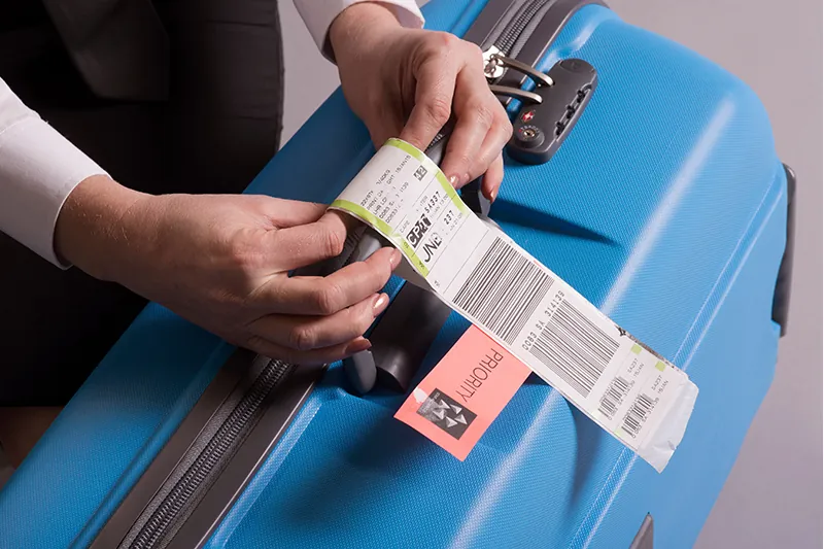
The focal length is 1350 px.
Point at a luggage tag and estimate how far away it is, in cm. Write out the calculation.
Location: (519, 306)
Endpoints: (362, 170), (680, 439)
Apparent size = √((680 − 362)² + (439 − 170)²) = 417 px
Actual size ≈ 21.7 cm
Distance = focal length × actual size ÷ apparent size = 1350 × 21.7 ÷ 417 = 70.3 cm
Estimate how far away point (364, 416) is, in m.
0.71
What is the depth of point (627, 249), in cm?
76.3
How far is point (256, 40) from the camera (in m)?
0.94
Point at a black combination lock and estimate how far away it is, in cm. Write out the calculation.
Location: (552, 111)
Endpoints: (518, 161), (586, 62)
Apparent size = √((586 − 518)² + (161 − 62)²) = 120 px
Actual size ≈ 7.2 cm
Distance = focal length × actual size ÷ apparent size = 1350 × 7.2 ÷ 120 = 81.0 cm
